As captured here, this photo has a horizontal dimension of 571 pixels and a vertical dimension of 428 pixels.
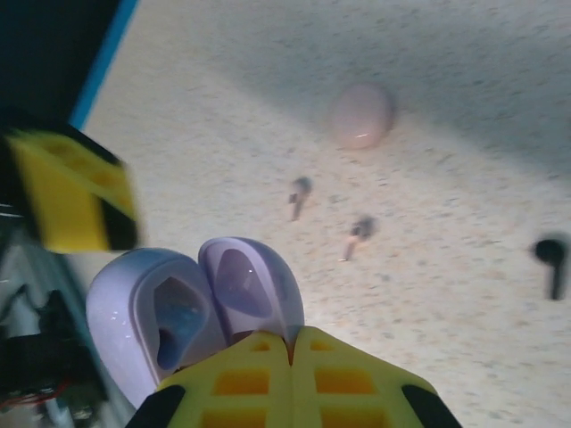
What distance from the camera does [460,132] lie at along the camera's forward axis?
230 millimetres

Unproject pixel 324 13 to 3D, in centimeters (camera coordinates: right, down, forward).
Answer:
(3.4, -18.3, 31.0)

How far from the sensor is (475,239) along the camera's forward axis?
21.5 centimetres

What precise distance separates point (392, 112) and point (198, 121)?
0.219 metres

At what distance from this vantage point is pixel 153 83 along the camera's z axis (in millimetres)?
452

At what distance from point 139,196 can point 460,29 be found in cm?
37.1

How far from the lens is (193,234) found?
363 millimetres

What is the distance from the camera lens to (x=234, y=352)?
7.6cm

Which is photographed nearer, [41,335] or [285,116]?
[285,116]

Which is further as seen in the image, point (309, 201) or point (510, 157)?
point (309, 201)

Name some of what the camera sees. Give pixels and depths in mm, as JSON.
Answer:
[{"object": "pink case", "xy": [359, 116], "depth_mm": 252}]

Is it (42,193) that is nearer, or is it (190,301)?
(190,301)

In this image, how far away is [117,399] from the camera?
1.294ft

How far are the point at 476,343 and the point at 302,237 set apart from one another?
0.465ft

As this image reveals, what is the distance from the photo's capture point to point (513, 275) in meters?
0.201

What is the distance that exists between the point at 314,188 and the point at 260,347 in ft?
0.711

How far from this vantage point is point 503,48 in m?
0.223

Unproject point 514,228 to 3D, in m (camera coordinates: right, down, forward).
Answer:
(0.134, 0.007, 0.204)
